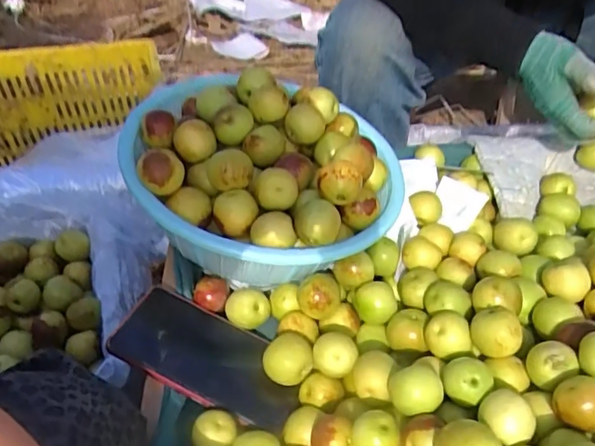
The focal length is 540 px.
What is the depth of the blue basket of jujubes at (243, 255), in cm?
51.8
